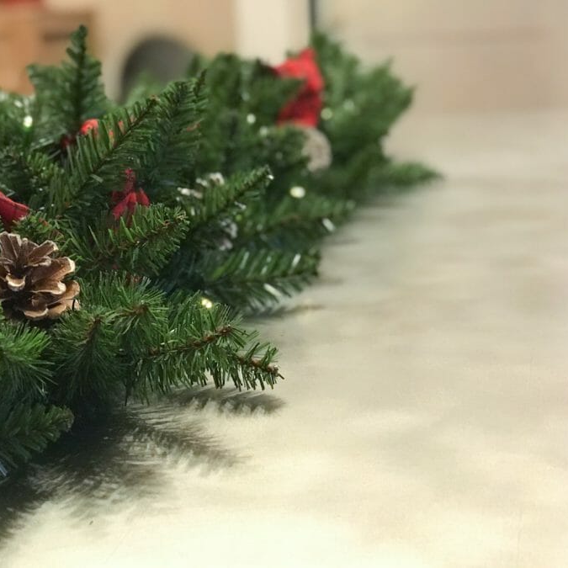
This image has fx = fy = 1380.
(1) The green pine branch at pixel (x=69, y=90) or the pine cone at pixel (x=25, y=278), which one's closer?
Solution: the pine cone
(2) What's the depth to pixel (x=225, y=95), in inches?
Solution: 46.7 inches
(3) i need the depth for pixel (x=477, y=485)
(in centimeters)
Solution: 71.9 centimeters
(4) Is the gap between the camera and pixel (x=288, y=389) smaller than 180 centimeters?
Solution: yep
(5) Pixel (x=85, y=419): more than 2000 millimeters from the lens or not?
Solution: nope
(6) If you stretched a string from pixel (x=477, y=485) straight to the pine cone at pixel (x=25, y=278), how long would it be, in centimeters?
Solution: 26.7 centimeters
